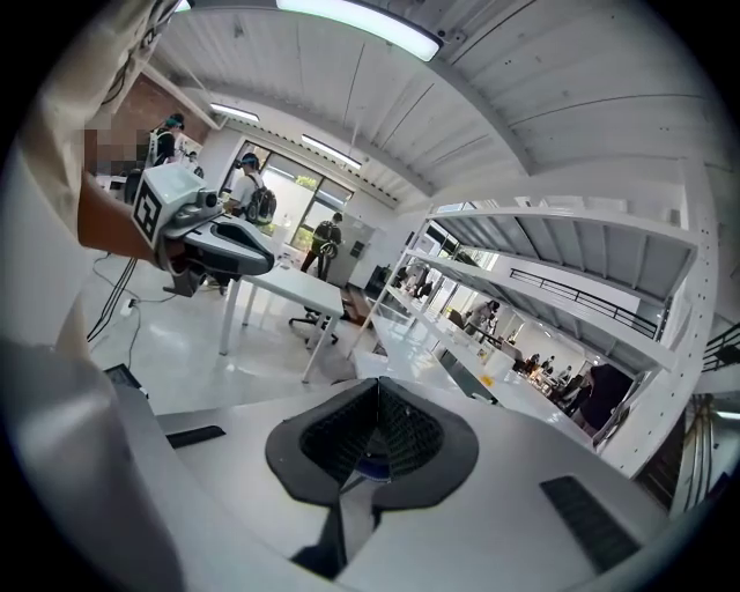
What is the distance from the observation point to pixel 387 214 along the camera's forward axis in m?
4.653

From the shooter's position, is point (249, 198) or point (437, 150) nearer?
point (249, 198)

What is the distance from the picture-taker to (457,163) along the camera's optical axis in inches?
75.13

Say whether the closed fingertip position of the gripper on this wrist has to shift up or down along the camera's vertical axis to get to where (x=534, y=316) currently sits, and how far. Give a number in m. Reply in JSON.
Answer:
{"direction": "down", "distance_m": 0.096}

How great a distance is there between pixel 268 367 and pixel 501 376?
1.637 meters

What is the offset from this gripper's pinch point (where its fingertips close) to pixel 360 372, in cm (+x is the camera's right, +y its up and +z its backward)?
(-17.2, -70.6, -150.0)

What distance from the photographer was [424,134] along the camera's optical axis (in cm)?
168.5

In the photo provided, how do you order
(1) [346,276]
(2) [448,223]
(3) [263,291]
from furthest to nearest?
(1) [346,276] > (3) [263,291] > (2) [448,223]

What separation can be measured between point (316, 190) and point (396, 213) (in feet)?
7.596

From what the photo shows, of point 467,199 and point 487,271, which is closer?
point 487,271

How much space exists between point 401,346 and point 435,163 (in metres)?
2.580

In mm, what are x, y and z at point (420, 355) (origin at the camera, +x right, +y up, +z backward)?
(386, -563, -1546)

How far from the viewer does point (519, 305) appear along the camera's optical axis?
105.7 cm

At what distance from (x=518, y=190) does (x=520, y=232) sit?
919mm

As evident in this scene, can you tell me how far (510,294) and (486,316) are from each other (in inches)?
122.87

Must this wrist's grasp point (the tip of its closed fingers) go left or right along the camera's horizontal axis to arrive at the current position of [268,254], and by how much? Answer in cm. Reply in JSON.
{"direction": "left", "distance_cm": 12.2}

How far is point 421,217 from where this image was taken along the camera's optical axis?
493.9 cm

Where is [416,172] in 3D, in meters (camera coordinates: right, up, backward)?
(0.669, 2.141, -2.661)

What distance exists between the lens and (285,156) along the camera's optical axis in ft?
11.978

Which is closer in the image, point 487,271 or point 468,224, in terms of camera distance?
point 487,271

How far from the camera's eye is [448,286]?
6329mm

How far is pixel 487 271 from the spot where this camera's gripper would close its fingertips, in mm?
951

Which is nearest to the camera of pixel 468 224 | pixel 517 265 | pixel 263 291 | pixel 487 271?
pixel 487 271

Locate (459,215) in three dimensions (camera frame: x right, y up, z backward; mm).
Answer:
(628, 615, -1217)

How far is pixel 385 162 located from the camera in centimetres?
251.1

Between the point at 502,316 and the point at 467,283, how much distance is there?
22.858 ft

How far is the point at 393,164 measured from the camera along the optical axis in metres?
2.555
